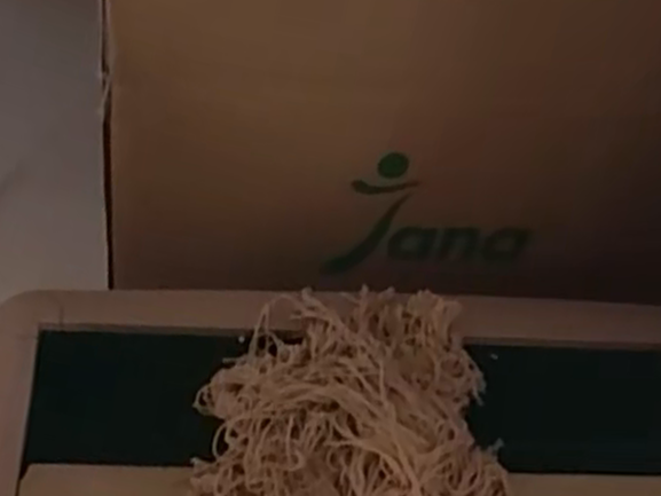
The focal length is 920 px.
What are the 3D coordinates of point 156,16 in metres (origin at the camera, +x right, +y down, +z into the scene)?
(-0.147, -0.191, 0.785)

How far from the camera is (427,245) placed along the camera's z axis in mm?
948

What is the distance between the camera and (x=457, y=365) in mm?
757

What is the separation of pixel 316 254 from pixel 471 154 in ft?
0.633

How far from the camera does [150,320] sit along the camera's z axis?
78.2 centimetres

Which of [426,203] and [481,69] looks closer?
[481,69]

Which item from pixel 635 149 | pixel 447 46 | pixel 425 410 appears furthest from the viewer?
pixel 635 149

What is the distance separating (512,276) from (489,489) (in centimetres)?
35.5

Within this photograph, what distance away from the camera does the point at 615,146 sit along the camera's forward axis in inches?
35.31

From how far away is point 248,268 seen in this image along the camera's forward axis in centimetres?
98.7

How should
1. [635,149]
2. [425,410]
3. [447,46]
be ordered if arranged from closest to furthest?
[425,410], [447,46], [635,149]

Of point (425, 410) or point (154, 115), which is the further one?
point (154, 115)

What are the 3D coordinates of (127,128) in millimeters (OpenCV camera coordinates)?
(-189, -109, 852)

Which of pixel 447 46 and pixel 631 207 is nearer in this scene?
pixel 447 46

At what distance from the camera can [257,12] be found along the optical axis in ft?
2.534

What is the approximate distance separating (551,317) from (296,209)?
10.33 inches

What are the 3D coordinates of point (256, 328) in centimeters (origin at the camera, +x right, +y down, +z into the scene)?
(-6.5, 7.0, 79.2)

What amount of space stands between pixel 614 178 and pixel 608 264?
9.2 centimetres

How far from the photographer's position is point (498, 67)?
2.720 ft

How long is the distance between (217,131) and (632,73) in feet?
1.199

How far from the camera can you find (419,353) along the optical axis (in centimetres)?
76.9

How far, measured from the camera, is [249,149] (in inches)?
34.12

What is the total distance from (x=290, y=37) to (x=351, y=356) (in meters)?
0.271
